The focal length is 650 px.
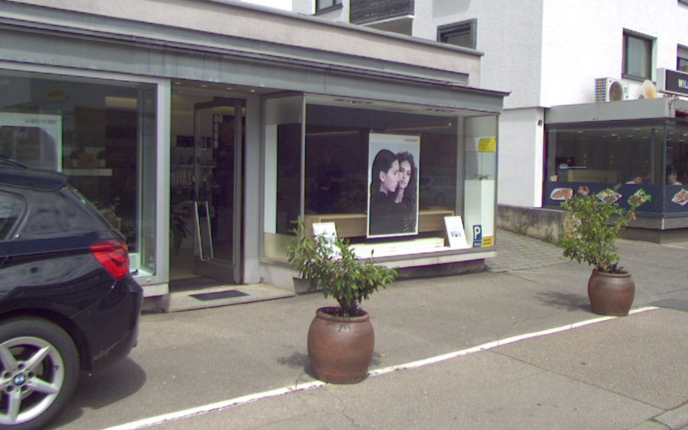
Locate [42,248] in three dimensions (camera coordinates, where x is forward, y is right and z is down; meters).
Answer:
(3.50, -1.61, 0.17)

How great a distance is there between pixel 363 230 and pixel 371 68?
2.07m

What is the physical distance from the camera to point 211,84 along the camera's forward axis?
7058 mm

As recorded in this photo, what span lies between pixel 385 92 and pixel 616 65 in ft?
41.0

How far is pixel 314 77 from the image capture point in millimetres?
7110

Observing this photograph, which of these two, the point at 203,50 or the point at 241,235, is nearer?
the point at 203,50

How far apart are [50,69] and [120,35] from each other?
27.5 inches

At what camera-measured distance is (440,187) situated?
10.3m

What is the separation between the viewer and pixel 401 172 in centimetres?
852

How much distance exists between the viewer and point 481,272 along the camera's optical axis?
907cm

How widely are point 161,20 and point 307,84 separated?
166 cm

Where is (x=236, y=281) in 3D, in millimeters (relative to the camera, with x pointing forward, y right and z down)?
(7782, -1275, 756)

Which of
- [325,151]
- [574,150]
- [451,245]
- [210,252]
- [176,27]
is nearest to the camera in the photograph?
[176,27]

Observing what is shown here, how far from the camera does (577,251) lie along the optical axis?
23.5 feet

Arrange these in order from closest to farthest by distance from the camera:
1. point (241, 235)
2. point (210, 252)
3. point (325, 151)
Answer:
1. point (241, 235)
2. point (210, 252)
3. point (325, 151)

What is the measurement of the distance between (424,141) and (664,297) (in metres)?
4.15

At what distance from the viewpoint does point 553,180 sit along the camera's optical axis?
16195mm

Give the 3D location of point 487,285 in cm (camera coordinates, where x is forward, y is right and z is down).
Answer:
(818, 179, 84)

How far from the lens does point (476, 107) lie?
28.9 ft

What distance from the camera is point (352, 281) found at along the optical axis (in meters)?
7.88

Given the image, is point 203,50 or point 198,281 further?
point 198,281

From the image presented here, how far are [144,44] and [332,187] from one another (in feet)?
19.3

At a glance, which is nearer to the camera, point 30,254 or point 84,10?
point 30,254
